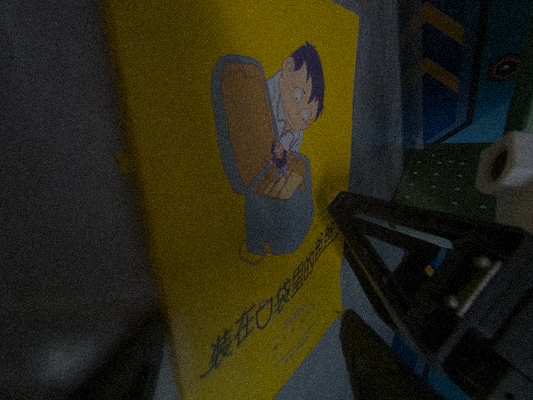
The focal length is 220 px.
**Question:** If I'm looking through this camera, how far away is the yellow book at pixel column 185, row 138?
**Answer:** 8.6 centimetres

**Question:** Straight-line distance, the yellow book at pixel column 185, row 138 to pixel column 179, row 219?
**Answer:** 3.0 centimetres

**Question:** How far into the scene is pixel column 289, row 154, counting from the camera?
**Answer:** 13.1 centimetres

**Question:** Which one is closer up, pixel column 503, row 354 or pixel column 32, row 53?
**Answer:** Pixel column 32, row 53

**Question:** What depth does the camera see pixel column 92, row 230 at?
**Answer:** 7.2 centimetres

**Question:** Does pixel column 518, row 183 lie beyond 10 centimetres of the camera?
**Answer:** Yes

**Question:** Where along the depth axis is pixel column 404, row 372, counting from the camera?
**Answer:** 6.7 centimetres

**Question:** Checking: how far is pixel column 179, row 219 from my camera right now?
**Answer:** 9.0 centimetres

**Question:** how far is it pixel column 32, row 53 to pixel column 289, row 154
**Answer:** 10.7 centimetres

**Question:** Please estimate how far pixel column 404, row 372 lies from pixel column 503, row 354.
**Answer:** 6.1 centimetres

